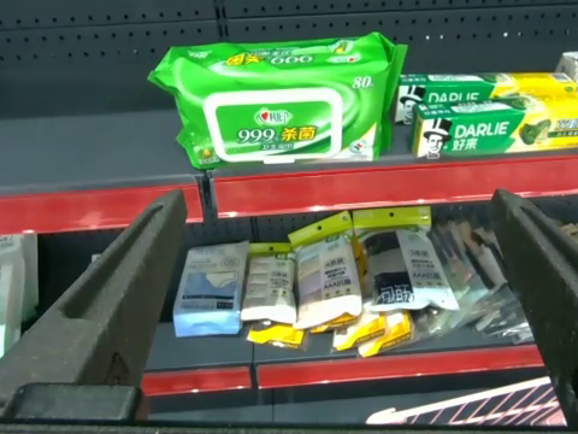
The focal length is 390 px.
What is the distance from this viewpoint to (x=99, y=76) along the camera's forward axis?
22.60 inches

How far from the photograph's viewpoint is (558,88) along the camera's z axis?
0.406 metres

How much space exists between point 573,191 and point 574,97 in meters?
0.098

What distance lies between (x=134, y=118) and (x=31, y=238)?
0.471 m

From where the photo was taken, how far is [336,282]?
718 mm

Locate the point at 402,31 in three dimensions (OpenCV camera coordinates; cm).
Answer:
(16.9, -27.4, 58.2)

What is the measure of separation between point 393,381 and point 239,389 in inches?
12.03

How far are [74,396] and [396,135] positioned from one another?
1.295 feet

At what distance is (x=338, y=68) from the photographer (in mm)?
316

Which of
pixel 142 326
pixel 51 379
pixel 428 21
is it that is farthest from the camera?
pixel 428 21

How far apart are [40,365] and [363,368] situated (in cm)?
71.2

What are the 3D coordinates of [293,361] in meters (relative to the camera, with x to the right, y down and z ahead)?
(0.009, 0.253, 0.702)

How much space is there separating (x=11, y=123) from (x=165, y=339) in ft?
1.386

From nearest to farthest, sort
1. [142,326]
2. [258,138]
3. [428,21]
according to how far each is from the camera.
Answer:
[142,326] → [258,138] → [428,21]

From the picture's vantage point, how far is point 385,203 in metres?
0.395

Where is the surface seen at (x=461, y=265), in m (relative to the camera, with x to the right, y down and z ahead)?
(0.347, 0.098, 0.783)

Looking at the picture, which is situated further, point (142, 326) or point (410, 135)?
point (410, 135)

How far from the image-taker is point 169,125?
18.19 inches

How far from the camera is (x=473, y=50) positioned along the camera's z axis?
0.591m

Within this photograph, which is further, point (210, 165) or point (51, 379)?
point (210, 165)

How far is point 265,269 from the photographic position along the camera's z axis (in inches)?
30.46

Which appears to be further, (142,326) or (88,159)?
(88,159)

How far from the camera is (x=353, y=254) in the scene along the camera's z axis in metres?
0.763
